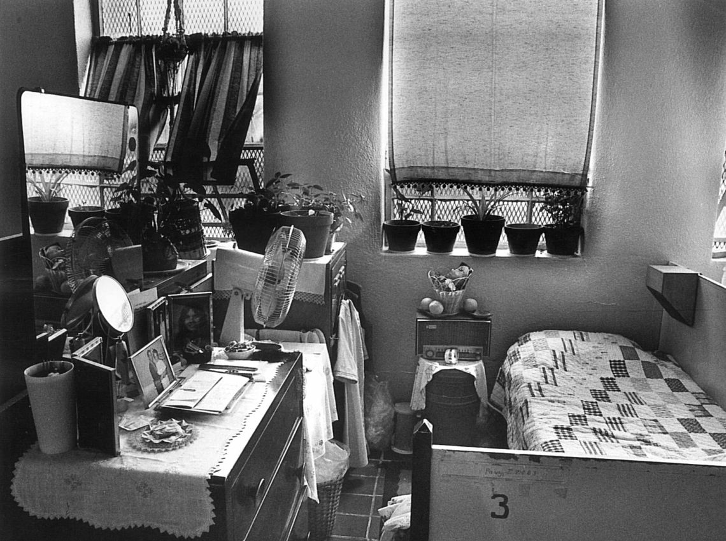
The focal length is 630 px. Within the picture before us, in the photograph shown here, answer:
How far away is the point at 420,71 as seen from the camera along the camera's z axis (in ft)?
12.9

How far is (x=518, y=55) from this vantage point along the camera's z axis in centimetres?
387

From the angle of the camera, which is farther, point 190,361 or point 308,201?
point 308,201

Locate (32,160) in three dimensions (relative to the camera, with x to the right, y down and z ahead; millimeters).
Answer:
(-933, -311, 1774)

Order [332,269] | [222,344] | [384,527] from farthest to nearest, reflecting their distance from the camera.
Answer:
[332,269] → [222,344] → [384,527]

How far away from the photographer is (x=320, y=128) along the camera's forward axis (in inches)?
156

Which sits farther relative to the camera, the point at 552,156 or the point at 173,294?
the point at 552,156

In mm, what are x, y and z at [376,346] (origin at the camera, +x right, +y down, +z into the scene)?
(91, 506, 4203)

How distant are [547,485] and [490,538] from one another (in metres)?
0.20

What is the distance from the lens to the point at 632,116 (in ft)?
12.7

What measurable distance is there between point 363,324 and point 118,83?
2011mm

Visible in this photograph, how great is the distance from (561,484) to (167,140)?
3.19 meters

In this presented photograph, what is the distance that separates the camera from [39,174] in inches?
71.1

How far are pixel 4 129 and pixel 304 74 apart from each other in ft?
7.95

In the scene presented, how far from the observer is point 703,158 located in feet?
12.7

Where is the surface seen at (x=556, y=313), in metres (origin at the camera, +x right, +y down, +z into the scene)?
(1.26, 0.28, 4.11)

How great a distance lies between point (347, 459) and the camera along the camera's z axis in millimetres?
3119

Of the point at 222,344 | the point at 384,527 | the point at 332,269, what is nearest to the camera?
the point at 384,527

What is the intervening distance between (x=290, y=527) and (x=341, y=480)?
0.67m

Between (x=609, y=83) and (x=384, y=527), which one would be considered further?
(x=609, y=83)

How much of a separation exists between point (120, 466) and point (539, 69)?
10.9 feet

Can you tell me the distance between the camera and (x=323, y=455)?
301 cm

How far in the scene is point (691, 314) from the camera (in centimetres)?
364
